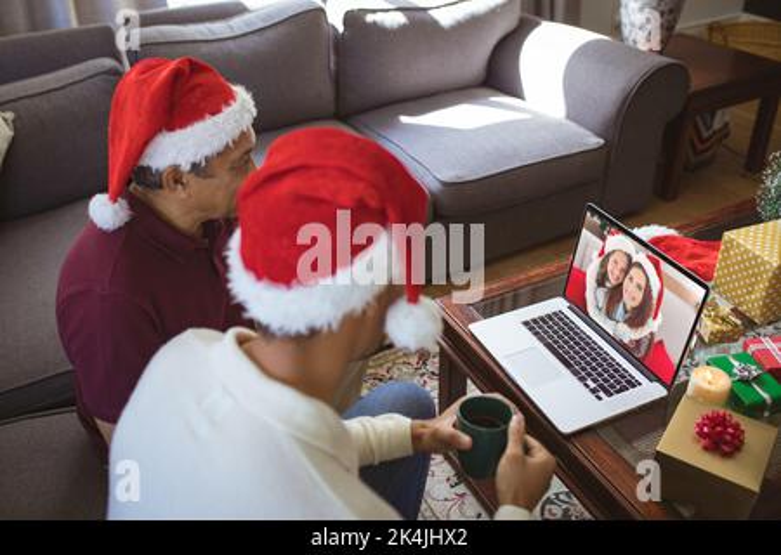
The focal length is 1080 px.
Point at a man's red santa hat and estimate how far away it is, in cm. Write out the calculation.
Location: (320, 212)
Endpoints: (271, 146), (408, 349)
Span in pixels = √((408 − 271)² + (349 − 146)²) = 245 px
Actual span ≈ 33.7 cm
Depth = focal length × actual span / span in pixels = 1080 × 33.7 / 245 = 148.6 cm
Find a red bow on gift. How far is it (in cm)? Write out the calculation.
Location: (721, 432)
Endpoints: (698, 422), (741, 444)
Span in pixels = √((741 − 698)² + (444 − 422)²) = 48 px
Actual span ≈ 8.0 cm
Depth = focal length × actual span / span in pixels = 1080 × 8.0 / 48 = 180.0 cm
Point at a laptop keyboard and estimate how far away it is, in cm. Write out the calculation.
Location: (582, 356)
Endpoints: (535, 318), (627, 391)
Span in pixels = √((627 − 535)² + (391 − 318)²) = 117 px
Actual span ≈ 22.1 cm
Depth = focal length × actual span / span in pixels = 1080 × 22.1 / 117 = 204.0 cm
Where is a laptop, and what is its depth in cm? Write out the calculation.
Location: (601, 330)
Endpoints: (526, 394), (675, 262)
Span in pixels = √((675 − 526)² + (394 − 262)²) = 199 px
Actual span ≈ 37.1 cm
Depth = focal length × actual span / span in pixels = 1080 × 37.1 / 199 = 201.3 cm
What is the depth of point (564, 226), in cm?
312.5
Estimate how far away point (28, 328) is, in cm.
223.0
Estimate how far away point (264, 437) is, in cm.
141.7
